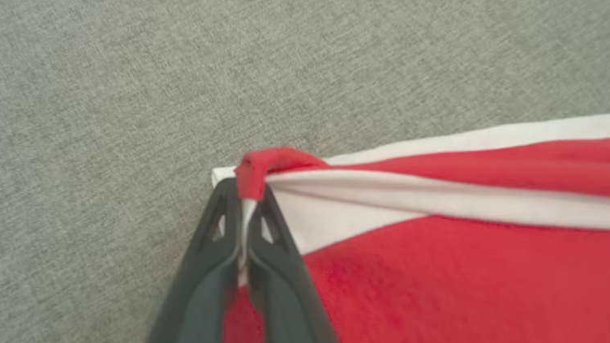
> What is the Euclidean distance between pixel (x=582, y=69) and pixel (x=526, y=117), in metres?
Measured in 3D, the distance from pixel (x=582, y=69) to pixel (x=526, y=117) is 0.037 m.
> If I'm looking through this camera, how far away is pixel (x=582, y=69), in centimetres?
The estimated depth of pixel (x=582, y=69) from the camera is 17.3 cm.
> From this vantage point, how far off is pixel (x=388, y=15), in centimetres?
Measured from the camera, pixel (x=388, y=15) is 16.5 cm away.
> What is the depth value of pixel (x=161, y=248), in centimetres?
The camera sees pixel (x=161, y=248) at a depth of 11.7 cm.
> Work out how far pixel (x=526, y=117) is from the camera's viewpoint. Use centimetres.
The range from the camera to pixel (x=526, y=117) is 15.9 cm.
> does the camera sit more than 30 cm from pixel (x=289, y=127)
no
